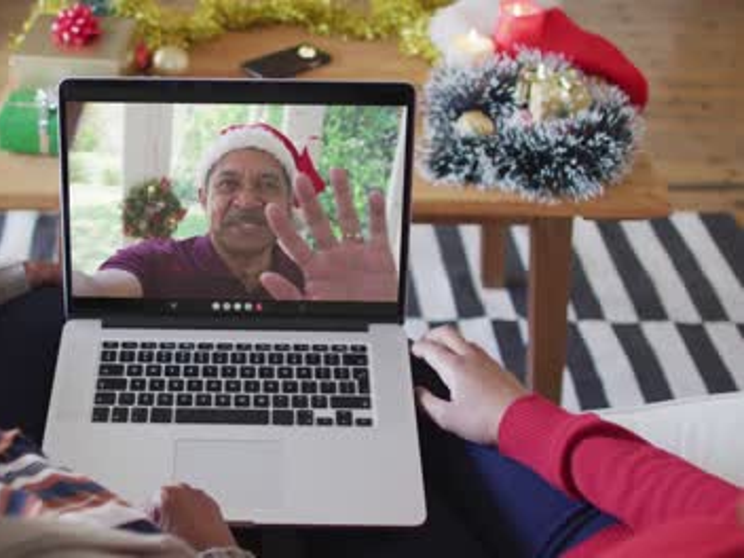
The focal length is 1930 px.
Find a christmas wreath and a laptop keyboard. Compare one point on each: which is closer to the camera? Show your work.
Christmas wreath: at (527, 127), depth ≈ 234.2 cm
Laptop keyboard: at (233, 383), depth ≈ 197.5 cm
Comparison: 197.5 < 234.2
Answer: laptop keyboard
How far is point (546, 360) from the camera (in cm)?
260.5
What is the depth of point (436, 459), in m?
1.983
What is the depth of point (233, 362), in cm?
200.1
